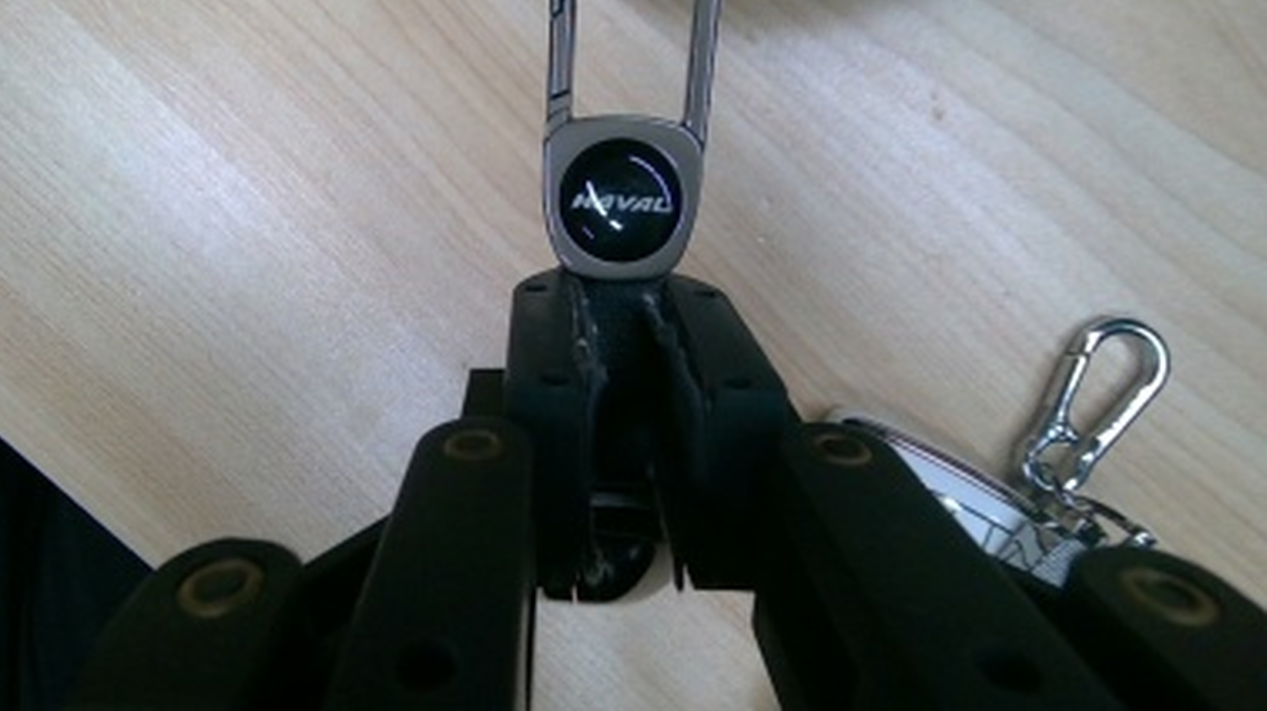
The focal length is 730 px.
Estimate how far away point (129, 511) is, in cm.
18.3
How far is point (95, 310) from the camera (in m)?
0.178
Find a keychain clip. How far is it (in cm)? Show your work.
Location: (1057, 474)
Edges: (1026, 478), (1147, 326)
Size in the image = √((1147 - 1026)² + (478 - 326)²) = 194 px
Actual size ≈ 4.6 cm
Depth = focal length × actual size / size in the image = 730 × 4.6 / 194 = 17.3 cm
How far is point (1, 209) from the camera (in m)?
0.175
